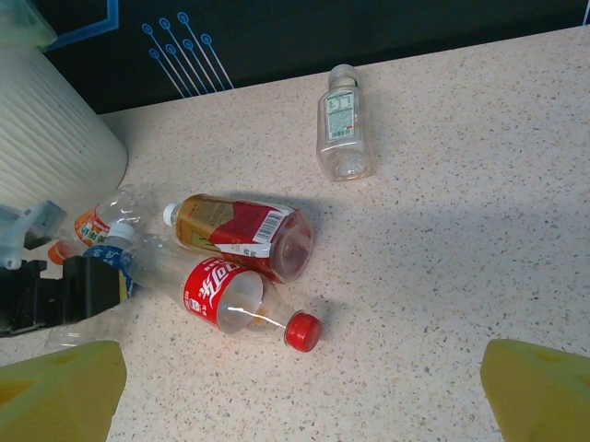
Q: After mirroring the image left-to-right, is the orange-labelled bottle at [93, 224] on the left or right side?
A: Right.
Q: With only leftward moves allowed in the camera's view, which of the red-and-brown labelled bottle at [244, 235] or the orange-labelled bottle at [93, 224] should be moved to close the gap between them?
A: The red-and-brown labelled bottle.
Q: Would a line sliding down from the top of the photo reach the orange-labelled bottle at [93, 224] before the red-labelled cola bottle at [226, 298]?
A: Yes.
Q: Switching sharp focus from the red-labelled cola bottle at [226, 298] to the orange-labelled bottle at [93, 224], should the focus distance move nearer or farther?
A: Farther.
